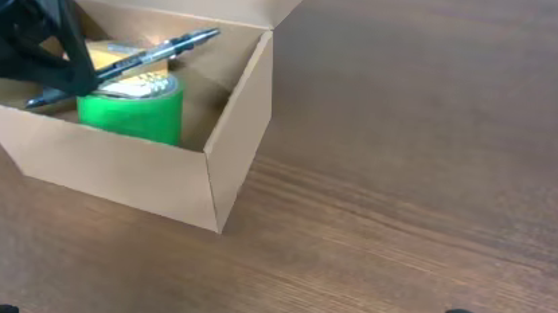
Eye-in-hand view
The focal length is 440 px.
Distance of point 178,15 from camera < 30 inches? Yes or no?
Yes.
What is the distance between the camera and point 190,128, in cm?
The depth is 41.3 centimeters.
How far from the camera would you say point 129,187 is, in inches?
I'd say 13.0 inches.
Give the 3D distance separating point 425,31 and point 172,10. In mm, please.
Roughly 293 millimeters in a straight line.
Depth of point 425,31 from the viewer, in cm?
About 51.3 centimeters from the camera.
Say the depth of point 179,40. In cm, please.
The camera is 35.0 centimeters from point 179,40.
